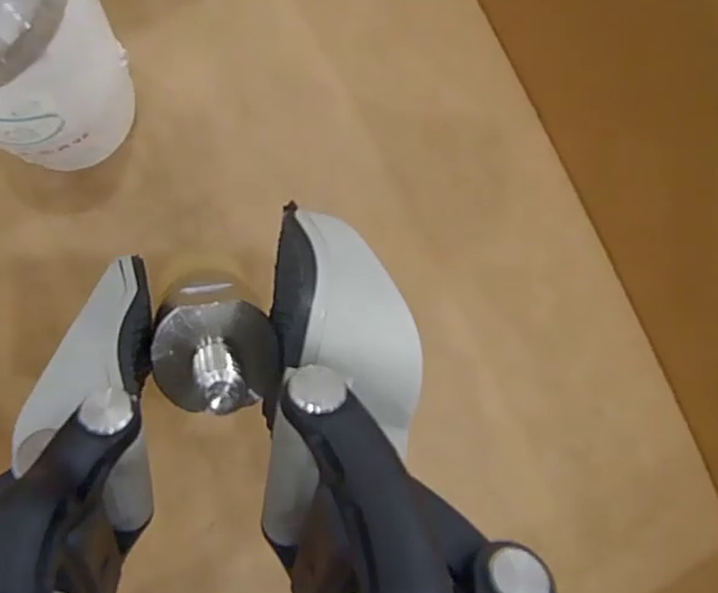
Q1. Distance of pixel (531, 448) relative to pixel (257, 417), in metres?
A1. 0.086 meters

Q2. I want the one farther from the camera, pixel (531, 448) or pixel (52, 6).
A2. pixel (531, 448)

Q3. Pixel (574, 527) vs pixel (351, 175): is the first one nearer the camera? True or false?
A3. false

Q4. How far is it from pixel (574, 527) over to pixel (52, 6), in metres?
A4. 0.203 meters

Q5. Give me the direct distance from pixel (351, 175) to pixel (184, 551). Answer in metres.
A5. 0.122 meters

